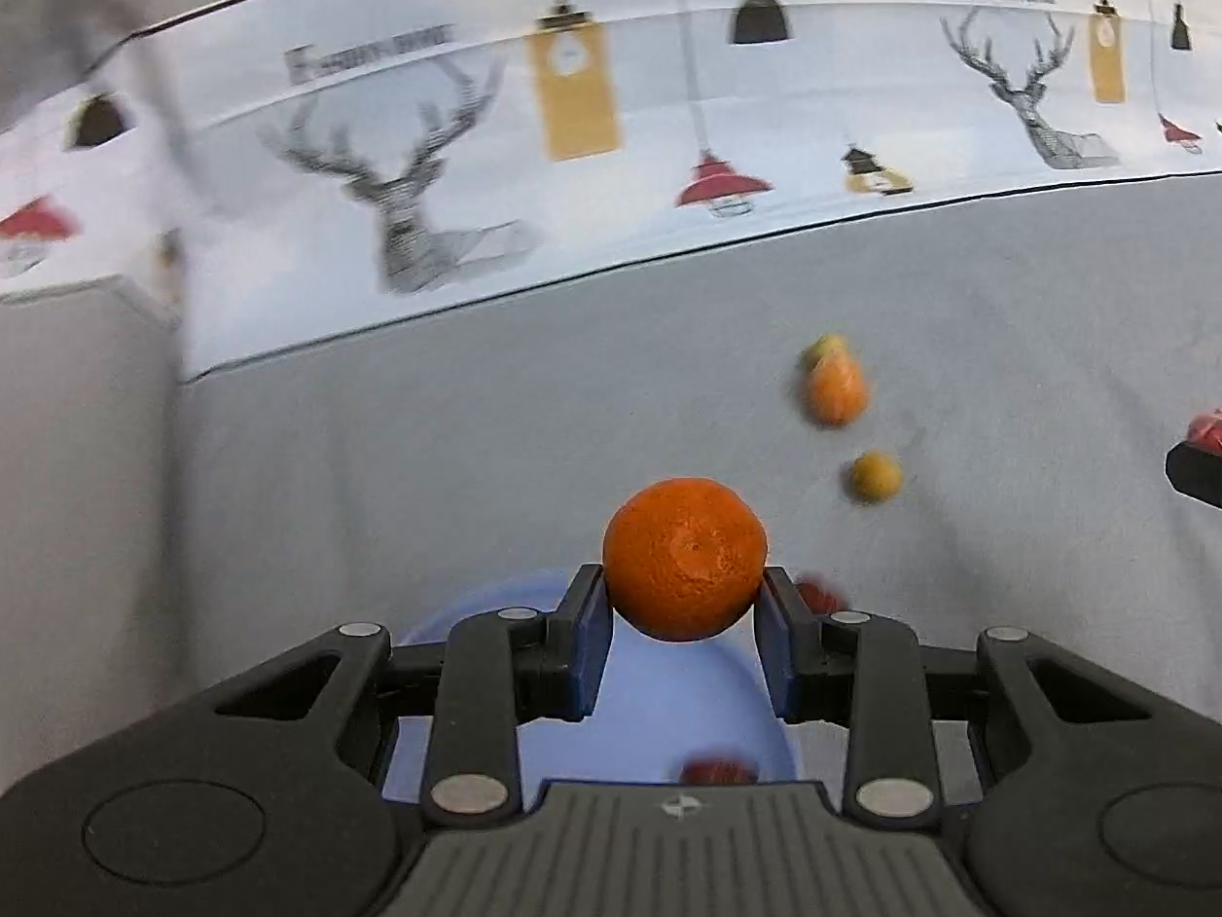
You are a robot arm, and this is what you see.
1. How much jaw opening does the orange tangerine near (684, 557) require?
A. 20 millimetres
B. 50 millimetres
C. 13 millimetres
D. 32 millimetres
D. 32 millimetres
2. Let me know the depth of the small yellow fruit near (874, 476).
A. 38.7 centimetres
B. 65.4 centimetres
A. 38.7 centimetres
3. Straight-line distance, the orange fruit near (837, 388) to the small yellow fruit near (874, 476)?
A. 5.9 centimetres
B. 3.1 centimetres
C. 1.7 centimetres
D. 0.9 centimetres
A. 5.9 centimetres
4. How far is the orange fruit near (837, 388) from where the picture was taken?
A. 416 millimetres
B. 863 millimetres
A. 416 millimetres
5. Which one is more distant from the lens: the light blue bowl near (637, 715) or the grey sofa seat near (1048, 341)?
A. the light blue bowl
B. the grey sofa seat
B. the grey sofa seat
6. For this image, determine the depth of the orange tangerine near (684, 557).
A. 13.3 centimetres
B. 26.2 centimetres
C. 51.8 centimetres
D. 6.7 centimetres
A. 13.3 centimetres
